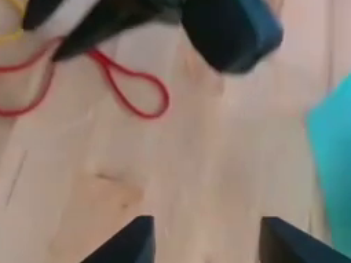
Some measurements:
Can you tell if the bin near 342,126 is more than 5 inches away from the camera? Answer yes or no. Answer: Yes
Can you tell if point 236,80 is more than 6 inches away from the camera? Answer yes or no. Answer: Yes
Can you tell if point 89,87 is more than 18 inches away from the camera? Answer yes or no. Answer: No
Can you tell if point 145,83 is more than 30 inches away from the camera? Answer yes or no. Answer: No
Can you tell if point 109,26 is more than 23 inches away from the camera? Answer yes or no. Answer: No
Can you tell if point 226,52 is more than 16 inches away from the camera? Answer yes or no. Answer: No
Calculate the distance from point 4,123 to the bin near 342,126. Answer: 9.2 inches
